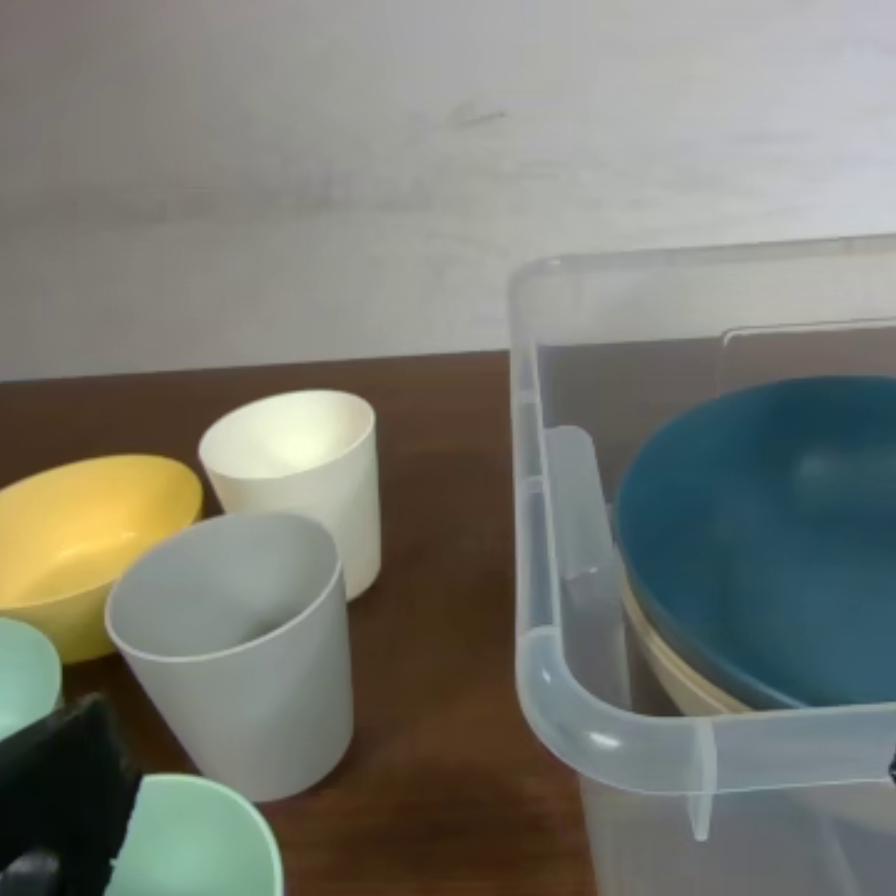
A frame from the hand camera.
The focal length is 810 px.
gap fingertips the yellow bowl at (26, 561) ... 39.0 cm
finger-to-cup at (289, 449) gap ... 30.4 cm
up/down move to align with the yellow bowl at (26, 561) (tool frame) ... down by 15.2 cm
